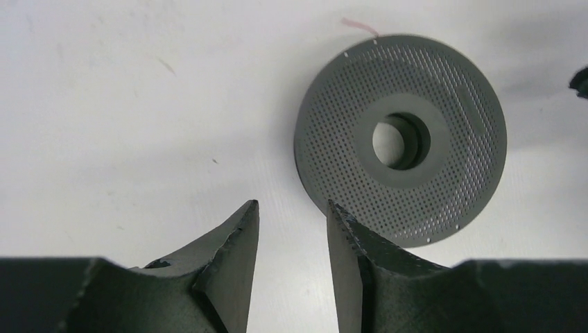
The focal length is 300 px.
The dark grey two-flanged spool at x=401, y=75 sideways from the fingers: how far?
right by 9.3cm
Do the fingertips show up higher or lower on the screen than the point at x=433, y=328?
higher
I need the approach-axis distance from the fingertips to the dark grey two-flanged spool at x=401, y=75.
15.6cm
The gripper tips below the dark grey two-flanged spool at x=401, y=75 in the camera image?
yes
